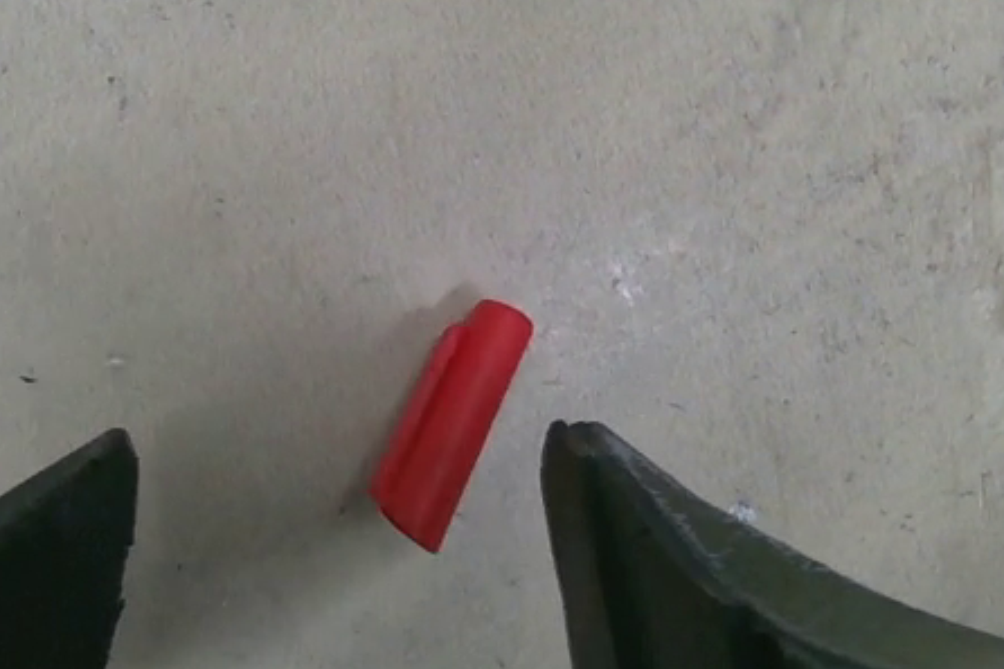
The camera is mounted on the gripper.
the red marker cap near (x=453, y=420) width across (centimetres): 1.5
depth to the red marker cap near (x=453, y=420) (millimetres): 167
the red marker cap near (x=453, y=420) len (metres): 0.043
